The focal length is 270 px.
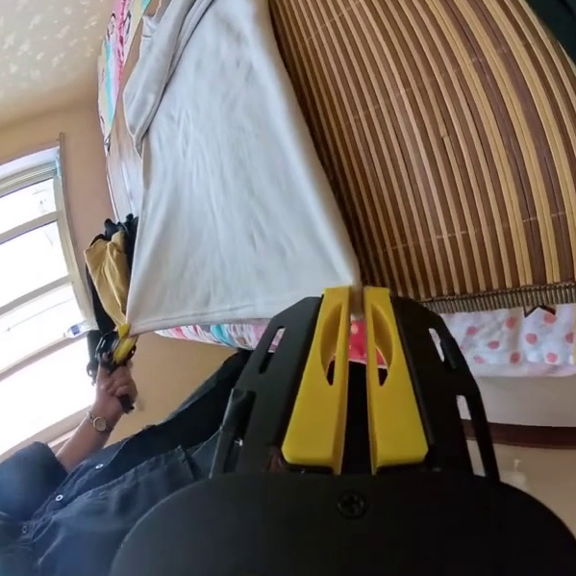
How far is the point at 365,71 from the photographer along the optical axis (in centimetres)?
11.5

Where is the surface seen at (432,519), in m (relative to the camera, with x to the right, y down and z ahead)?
(0.025, 0.045, 0.035)

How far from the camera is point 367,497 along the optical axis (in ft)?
0.14

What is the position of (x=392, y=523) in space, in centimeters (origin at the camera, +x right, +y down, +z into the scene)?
(1.7, 4.5, 3.7)

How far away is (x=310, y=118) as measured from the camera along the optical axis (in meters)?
0.15

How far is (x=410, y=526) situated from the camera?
0.115 ft

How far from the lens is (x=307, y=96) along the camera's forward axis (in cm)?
14.9

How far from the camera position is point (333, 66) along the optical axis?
0.13m

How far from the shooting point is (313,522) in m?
0.04

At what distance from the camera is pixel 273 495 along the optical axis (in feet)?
0.15

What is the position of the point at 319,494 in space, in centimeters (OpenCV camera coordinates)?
(0.4, 4.1, 4.5)

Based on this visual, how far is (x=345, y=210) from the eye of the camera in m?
0.16
